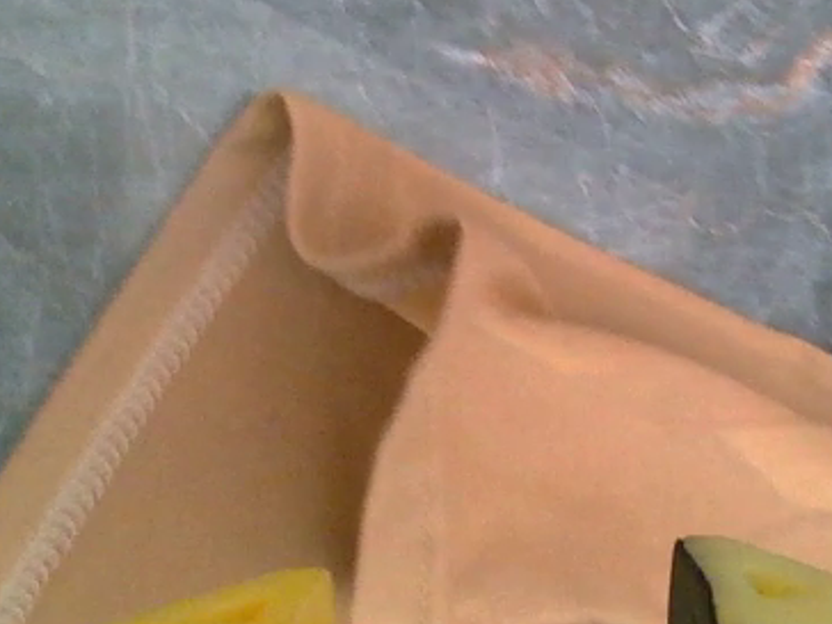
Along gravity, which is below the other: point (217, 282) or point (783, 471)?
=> point (217, 282)
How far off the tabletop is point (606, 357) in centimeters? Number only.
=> 2.1
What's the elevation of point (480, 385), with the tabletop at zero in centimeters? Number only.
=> 2.2
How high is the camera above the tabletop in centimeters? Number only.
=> 16.6
